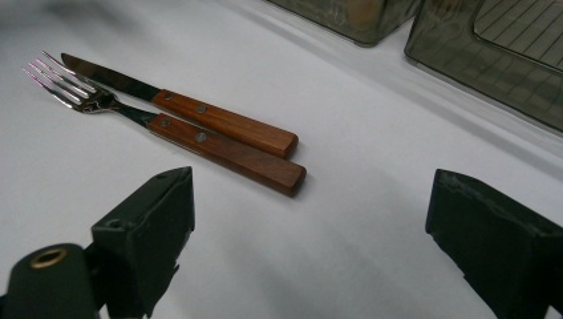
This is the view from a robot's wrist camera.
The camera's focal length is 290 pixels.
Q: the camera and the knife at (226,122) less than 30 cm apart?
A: Yep
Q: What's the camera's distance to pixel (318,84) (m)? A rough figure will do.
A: 0.19 m
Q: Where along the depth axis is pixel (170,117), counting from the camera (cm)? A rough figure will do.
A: 17 cm
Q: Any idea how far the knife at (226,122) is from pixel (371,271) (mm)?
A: 106 mm
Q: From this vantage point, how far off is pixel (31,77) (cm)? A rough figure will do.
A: 21 cm
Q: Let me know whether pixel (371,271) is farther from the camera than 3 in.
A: Yep
